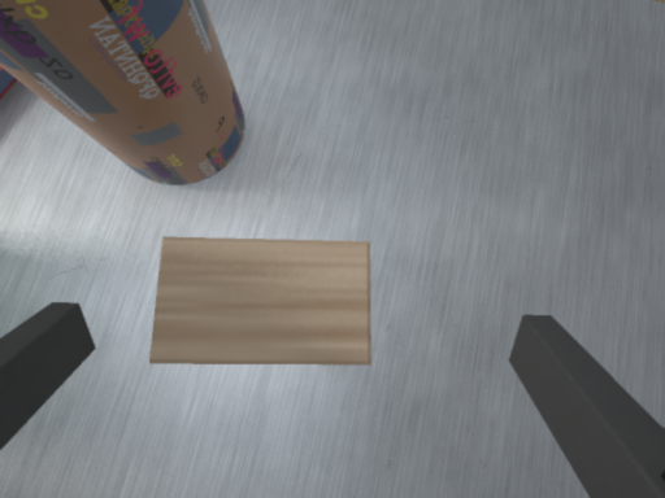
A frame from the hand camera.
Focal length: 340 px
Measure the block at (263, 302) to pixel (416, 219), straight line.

0.074m.

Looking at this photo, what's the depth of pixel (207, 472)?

0.124m.

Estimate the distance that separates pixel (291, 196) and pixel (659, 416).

0.170m.

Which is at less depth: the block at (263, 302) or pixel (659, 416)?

The block at (263, 302).

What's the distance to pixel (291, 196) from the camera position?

0.145m.

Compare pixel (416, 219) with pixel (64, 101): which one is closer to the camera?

Pixel (64, 101).

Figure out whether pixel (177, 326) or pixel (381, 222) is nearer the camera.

Pixel (177, 326).

